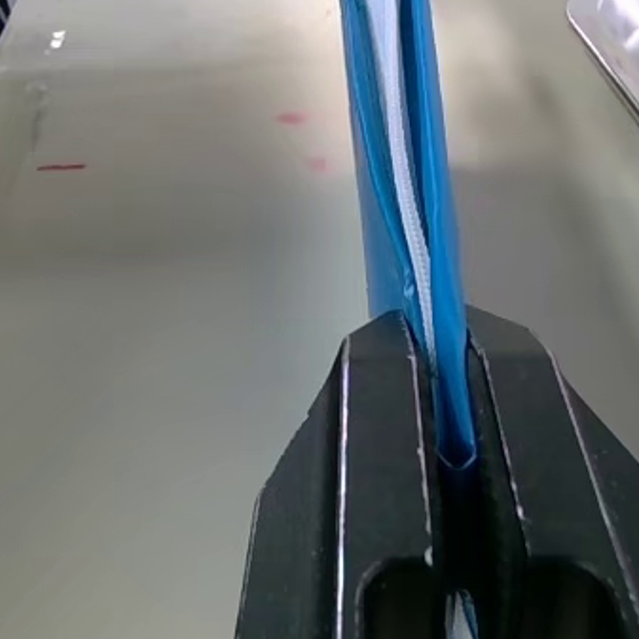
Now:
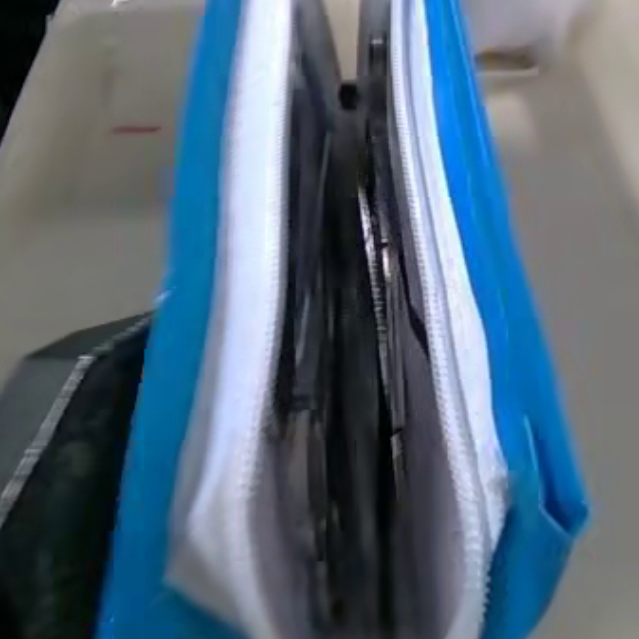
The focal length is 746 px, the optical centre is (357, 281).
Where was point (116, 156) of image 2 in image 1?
[41, 193]
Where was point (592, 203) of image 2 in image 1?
[483, 224]
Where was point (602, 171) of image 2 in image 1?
[493, 195]
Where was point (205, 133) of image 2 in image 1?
moved
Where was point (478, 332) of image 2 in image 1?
moved
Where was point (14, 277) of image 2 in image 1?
out of view
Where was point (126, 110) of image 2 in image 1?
[52, 151]
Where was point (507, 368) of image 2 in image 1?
moved
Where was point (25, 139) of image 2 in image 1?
out of view
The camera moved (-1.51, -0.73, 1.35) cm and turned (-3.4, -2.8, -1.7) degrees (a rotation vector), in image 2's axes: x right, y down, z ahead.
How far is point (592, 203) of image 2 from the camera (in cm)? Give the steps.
In image 1: (483, 224)
Lens distortion: small
Without the rotation = (483, 224) rotated by (3.4, 2.8, 1.7) degrees = (524, 183)
Parallax in x = 524 - 592 = -68 px
Pixels from centre = 524 - 357 = 167 px
Depth = (focal length · move right - pixels from centre · move ahead) / parallax = (746 · (-1.51) - 167 · 1.35) / (-68) = (-1126.46 - 225.45) / (-68) = -1351.91 / (-68) = 19.9 cm
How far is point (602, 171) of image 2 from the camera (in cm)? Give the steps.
In image 1: (493, 195)
Lens distortion: small
Without the rotation = (493, 195) rotated by (3.4, 2.8, 1.7) degrees = (536, 153)
Parallax in x = 536 - 602 = -66 px
Pixels from centre = 536 - 357 = 179 px
Depth = (focal length · move right - pixels from centre · move ahead) / parallax = (746 · (-1.51) - 179 · 1.35) / (-66) = (-1126.46 - 241.65) / (-66) = -1368.11 / (-66) = 20.7 cm
